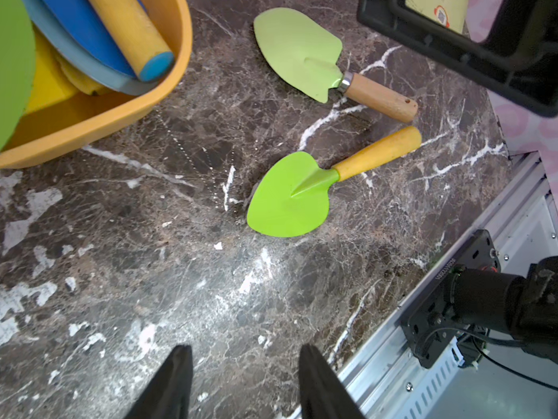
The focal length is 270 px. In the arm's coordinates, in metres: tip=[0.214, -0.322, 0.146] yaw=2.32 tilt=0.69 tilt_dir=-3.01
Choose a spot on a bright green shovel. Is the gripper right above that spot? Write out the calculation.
Bright green shovel: pixel (288, 197)
Spot straight below the gripper: (175, 287)
Gap right in the image ~ 0.099 m
Gap up in the image ~ 0.070 m
Image right, in the arm's axes = (cos(yaw), sin(yaw)) = (cos(2.32), sin(2.32)) = (-0.681, 0.732)
Image up, in the arm's axes = (-sin(yaw), cos(yaw)) = (-0.732, -0.681)
Move = gap right * image right + gap up * image up = 0.099 * (-0.681, 0.732) + 0.070 * (-0.732, -0.681) = (-0.119, 0.025) m
Goal = tip + move = (0.214, -0.322) + (-0.119, 0.025) = (0.095, -0.297) m
Distance to move = sqrt((-0.119)**2 + 0.025**2) = 0.122 m
Lined up (within 0.02 m)? 0.122 >= 0.02, so no
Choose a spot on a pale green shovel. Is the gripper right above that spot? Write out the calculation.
Pale green shovel: pixel (302, 51)
Spot straight below the gripper: (175, 287)
Gap right in the image ~ 0.116 m
Gap up in the image ~ 0.206 m
Image right, in the arm's axes = (cos(yaw), sin(yaw)) = (cos(2.32), sin(2.32)) = (-0.681, 0.732)
Image up, in the arm's axes = (-sin(yaw), cos(yaw)) = (-0.732, -0.681)
Move = gap right * image right + gap up * image up = 0.116 * (-0.681, 0.732) + 0.206 * (-0.732, -0.681) = (-0.230, -0.055) m
Goal = tip + move = (0.214, -0.322) + (-0.230, -0.055) = (-0.016, -0.377) m
Distance to move = sqrt((-0.230)**2 + (-0.055)**2) = 0.236 m
Lined up (within 0.02 m)? 0.236 >= 0.02, so no
